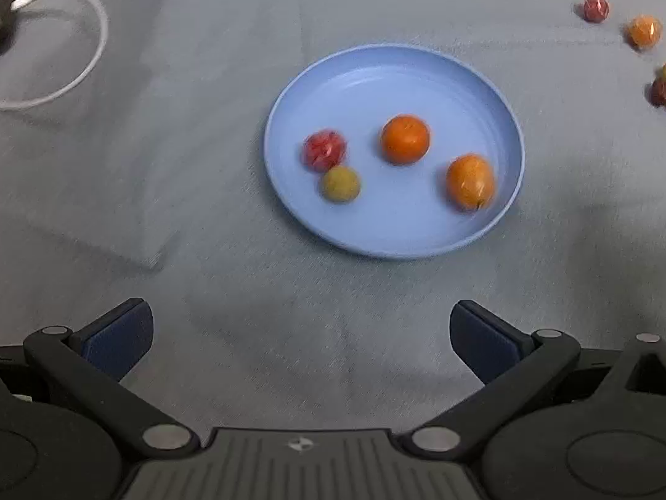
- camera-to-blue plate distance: 32.4 cm
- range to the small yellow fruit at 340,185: 32.5 cm
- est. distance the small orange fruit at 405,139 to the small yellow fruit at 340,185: 6.0 cm
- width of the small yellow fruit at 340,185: 2.9 cm
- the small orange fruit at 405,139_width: 3.7 cm
